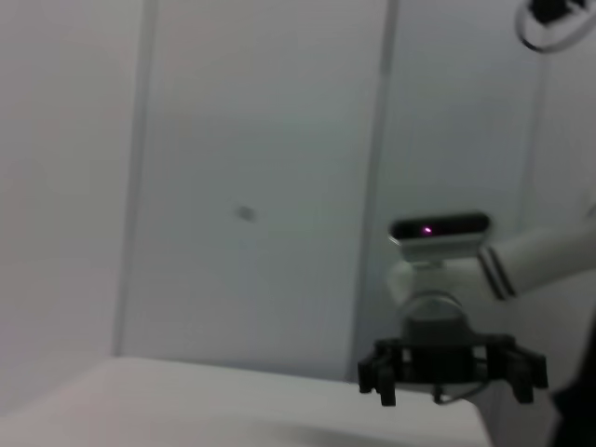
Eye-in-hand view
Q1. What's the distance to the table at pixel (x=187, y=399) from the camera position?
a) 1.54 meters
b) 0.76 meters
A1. b

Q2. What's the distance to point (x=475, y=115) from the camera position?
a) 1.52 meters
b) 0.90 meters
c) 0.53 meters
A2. b

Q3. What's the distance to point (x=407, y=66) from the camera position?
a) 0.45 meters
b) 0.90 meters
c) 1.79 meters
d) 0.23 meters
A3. b

